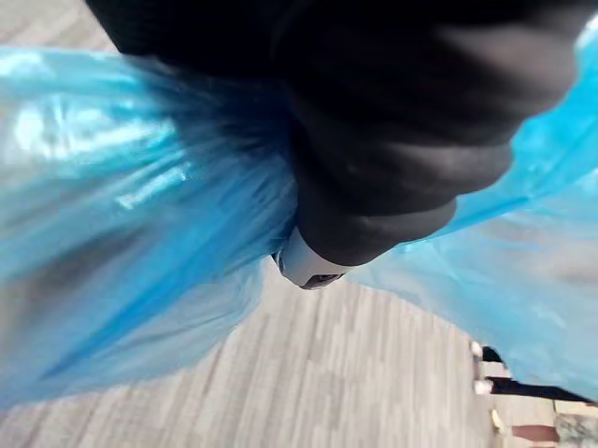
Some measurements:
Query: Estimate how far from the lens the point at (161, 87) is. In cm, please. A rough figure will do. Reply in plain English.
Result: Roughly 8 cm.
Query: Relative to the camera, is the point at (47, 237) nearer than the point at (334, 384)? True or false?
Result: True.
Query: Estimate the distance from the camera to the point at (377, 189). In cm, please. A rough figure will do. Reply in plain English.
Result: 6 cm or so.
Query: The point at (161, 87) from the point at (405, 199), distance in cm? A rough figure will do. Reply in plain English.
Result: Approximately 8 cm.
